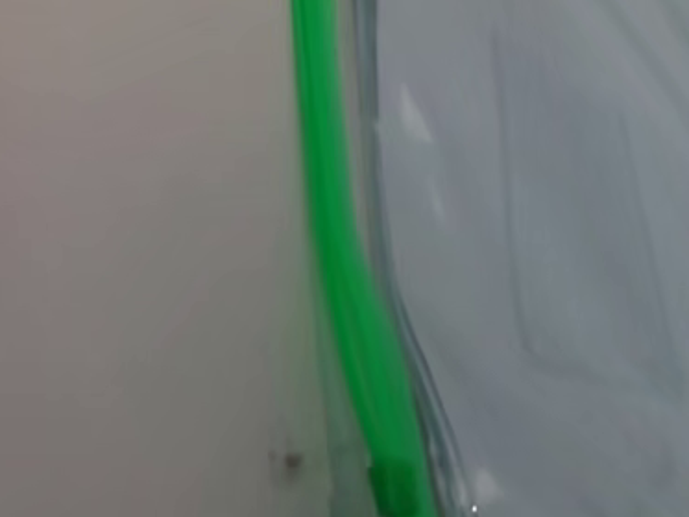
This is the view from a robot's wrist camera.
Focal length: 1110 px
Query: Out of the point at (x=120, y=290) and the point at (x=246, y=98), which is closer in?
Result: The point at (x=120, y=290) is in front.
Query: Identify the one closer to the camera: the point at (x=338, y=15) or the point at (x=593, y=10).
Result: The point at (x=338, y=15) sits closer.
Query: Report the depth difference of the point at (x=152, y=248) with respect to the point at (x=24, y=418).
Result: Roughly 0.032 m.
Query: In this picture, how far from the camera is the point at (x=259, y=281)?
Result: It's about 0.244 m away.
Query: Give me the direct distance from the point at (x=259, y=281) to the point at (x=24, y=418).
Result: I'd say 0.064 m.
